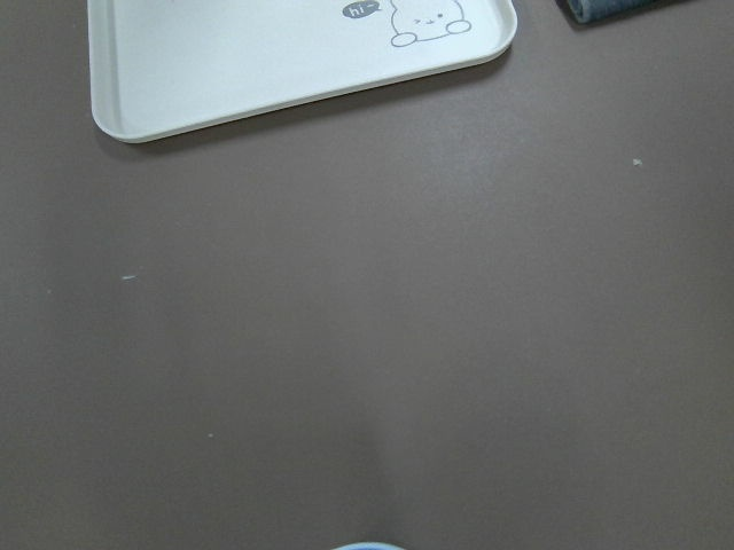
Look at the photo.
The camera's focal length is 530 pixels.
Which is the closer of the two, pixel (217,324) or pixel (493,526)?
pixel (493,526)

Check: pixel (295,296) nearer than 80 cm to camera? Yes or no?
yes

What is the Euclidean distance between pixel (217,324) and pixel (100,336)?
roughly 7.3 cm

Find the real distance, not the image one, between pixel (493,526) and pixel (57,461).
roughly 24.5 cm

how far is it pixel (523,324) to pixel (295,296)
roughly 13.8 cm

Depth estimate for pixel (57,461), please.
roughly 30.2 cm

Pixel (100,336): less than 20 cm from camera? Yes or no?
no

